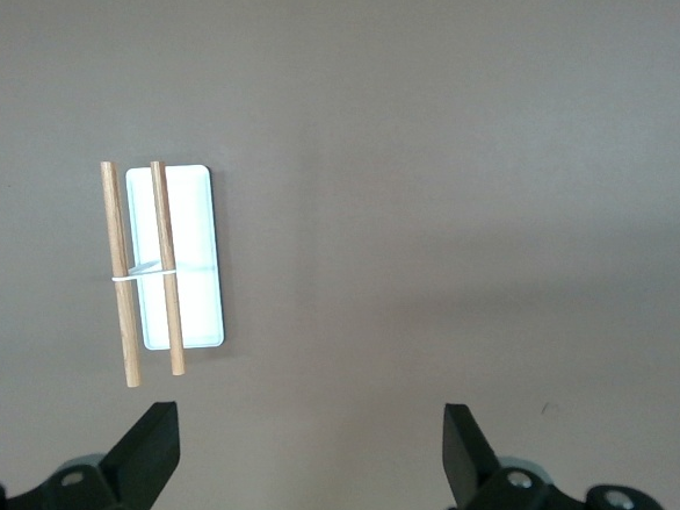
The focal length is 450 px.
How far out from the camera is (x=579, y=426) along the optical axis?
2.109 feet

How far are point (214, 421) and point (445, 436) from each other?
0.541 meters

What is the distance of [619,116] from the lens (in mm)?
595

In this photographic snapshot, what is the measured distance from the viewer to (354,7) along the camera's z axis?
1.863 feet

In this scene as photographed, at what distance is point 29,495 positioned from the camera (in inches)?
4.14

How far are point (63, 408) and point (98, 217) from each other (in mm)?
271

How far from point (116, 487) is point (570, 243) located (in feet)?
2.056

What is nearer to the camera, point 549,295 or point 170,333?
point 170,333

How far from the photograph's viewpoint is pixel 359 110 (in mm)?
583

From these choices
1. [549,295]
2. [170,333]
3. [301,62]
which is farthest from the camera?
[549,295]

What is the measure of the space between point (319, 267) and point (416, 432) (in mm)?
274

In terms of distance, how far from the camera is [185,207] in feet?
1.905

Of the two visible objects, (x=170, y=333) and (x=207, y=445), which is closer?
(x=170, y=333)

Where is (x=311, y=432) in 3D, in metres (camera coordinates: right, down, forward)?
(-0.040, 0.251, 0.630)

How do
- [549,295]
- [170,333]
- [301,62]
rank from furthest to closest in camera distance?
[549,295]
[301,62]
[170,333]

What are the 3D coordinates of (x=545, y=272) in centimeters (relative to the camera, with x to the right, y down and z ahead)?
(28.3, 2.4, 61.5)

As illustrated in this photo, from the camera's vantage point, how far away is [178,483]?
63.2 centimetres

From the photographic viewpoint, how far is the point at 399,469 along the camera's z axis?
64.1 centimetres

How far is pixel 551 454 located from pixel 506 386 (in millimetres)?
129

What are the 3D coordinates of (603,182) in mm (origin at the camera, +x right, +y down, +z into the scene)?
(356, -97, 604)

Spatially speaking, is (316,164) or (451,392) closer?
(316,164)

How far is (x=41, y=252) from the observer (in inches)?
23.22

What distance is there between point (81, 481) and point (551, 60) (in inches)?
26.00
